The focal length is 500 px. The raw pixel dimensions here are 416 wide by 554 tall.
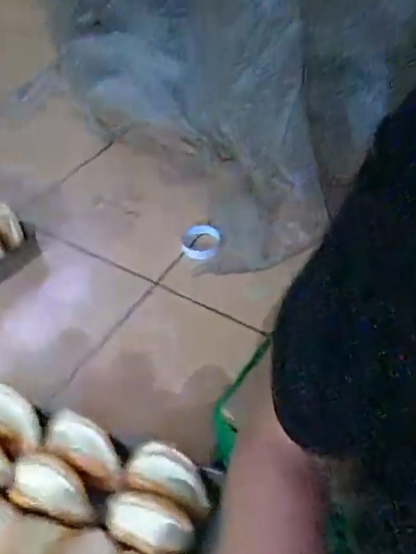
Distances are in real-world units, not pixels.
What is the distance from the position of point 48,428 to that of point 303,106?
2.344 feet

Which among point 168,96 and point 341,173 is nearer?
point 341,173

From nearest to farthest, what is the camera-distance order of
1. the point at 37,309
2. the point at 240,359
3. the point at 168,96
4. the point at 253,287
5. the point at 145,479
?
the point at 145,479, the point at 240,359, the point at 253,287, the point at 37,309, the point at 168,96

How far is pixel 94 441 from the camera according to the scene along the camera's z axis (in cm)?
68.9

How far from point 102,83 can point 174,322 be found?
0.695 meters

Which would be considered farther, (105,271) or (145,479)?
(105,271)

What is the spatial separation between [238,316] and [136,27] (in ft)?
2.119

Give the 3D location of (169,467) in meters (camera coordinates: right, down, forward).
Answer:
(-0.049, 0.236, 0.639)

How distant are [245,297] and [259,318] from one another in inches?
2.12

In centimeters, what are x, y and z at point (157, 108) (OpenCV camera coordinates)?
(-13.5, -45.0, 130.7)

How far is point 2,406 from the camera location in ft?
2.288

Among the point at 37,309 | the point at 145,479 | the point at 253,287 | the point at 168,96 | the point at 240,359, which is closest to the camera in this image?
the point at 145,479

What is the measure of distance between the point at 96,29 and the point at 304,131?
52.6cm

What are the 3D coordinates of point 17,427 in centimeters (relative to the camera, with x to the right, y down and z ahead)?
(-26.2, 20.5, 69.9)

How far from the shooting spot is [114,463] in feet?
2.246

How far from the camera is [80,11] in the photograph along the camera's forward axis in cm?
98.7

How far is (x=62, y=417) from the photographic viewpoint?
2.253 ft

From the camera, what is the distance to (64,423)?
68.5cm

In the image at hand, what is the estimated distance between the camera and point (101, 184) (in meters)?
1.315

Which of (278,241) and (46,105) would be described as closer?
(278,241)

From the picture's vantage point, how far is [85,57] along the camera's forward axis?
3.934 feet

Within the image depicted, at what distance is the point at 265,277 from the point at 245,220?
0.143 m

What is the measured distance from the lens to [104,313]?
107.5 centimetres
